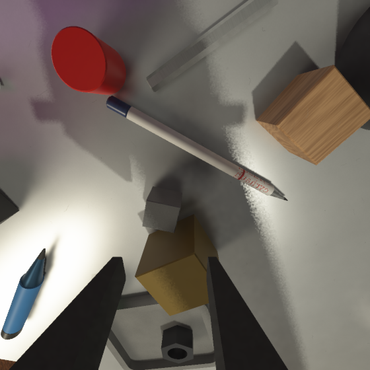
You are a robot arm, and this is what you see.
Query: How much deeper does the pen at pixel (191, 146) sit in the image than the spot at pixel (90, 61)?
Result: 34 millimeters.
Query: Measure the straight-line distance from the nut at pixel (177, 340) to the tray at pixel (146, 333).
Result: 42 millimeters.
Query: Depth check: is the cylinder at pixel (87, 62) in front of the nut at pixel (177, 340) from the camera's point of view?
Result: Yes.
